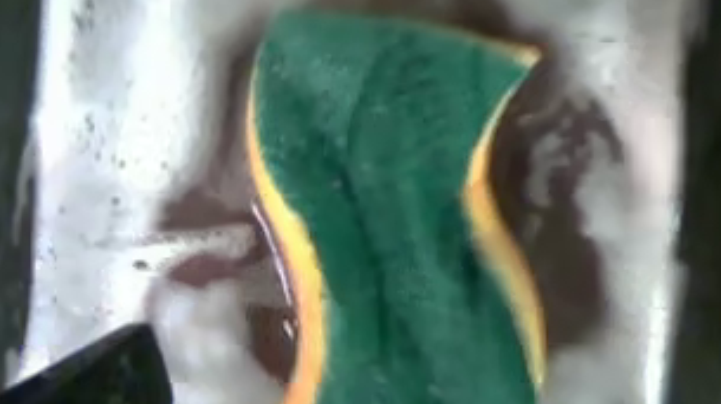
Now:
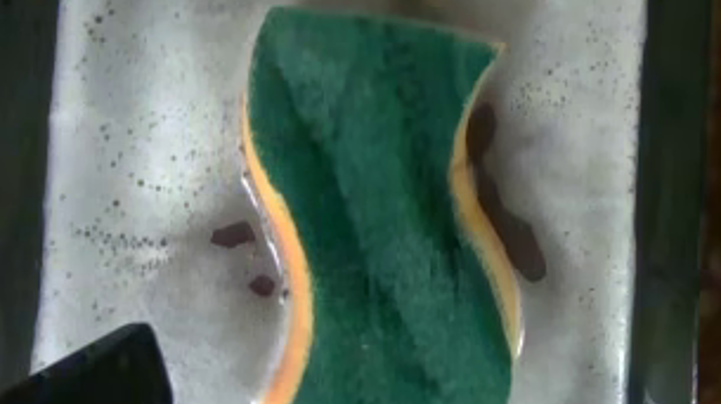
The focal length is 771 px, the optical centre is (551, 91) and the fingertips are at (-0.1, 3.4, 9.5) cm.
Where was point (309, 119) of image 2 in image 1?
[320, 133]
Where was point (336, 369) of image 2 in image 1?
out of view
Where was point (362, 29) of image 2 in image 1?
[379, 37]
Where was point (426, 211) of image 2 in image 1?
[444, 237]
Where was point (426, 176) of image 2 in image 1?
[444, 198]
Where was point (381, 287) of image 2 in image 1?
[398, 317]
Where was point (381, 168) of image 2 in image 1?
[397, 189]
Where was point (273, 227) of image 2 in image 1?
[282, 249]
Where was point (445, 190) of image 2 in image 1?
[463, 213]
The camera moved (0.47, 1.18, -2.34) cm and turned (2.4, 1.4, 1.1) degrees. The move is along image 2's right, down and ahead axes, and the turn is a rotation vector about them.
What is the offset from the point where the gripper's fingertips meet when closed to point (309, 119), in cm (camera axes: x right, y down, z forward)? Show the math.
Match in image 1: (320, 133)
Lens distortion: small
Without the rotation = (320, 133) rotated by (-2.4, -1.4, -1.1) degrees = (300, 171)
Shift in y = 171 − 119 = 52 px
Pixels from centre = 171 − 91 = 80 px
Depth = (focal length × move down − pixels from centre × move ahead) ÷ shift = (771 × 1.18 − 80 × (-2.34)) ÷ 52 = (909.78 − (-187.2)) ÷ 52 = 1096.98 ÷ 52 = 21.1 cm
Right of the camera = (x − centre x) × depth ÷ focal length = (309 − 551) × 21.1 ÷ 771 = -6.6 cm
Down from the camera = (y − centre y) × depth ÷ focal length = (119 − 91) × 21.1 ÷ 771 = 0.8 cm
Offset = (right, down, depth) − fingertips = (-6.6, 0.8, 21.1) − (-0.1, 3.4, 9.5) = (-6.5, -2.6, 11.6) cm
Is that point where the fingertips would close? no
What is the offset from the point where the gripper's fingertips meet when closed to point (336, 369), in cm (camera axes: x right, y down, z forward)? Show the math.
Match in image 1: out of view, so can't triangulate
Depth by eye ≈ 20.8 cm
Right of the camera = (x − centre x) × depth ÷ focal length = (336 − 551) × 20.8 ÷ 771 = -5.8 cm
Down from the camera = (y − centre y) × depth ÷ focal length = (369 − 91) × 20.8 ÷ 771 = 7.5 cm
Offset = (right, down, depth) − fingertips = (-5.8, 7.5, 20.8) − (-0.1, 3.4, 9.5) = (-5.7, 4.1, 11.3) cm
Is that point where the fingertips would close? no
